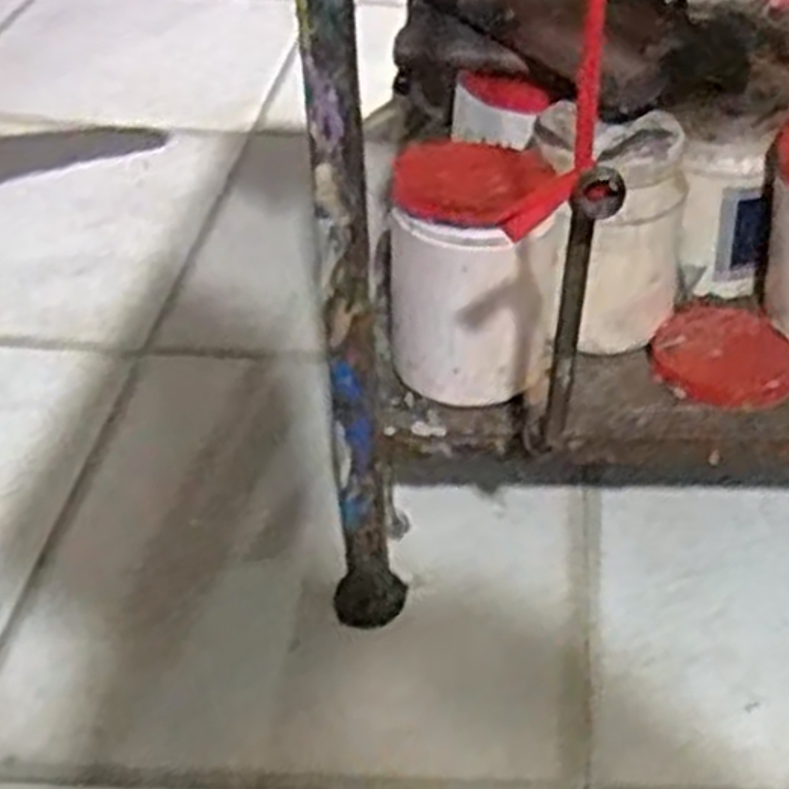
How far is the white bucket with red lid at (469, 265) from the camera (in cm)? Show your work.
Opposite edges: (476, 141), (476, 408)
Actual size ≈ 17.2 cm
Size in the image = 408 - 141 = 267 px
Focal length ≈ 1150 px
Depth = focal length × actual size / size in the image = 1150 × 17.2 / 267 = 74.1 cm
